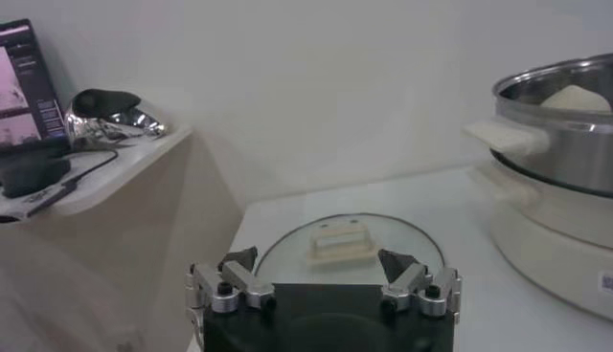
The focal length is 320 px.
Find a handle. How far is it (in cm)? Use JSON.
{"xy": [518, 140], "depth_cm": 30.1}
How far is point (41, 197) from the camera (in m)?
0.38
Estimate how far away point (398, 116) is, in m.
0.65
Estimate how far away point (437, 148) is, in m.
0.67
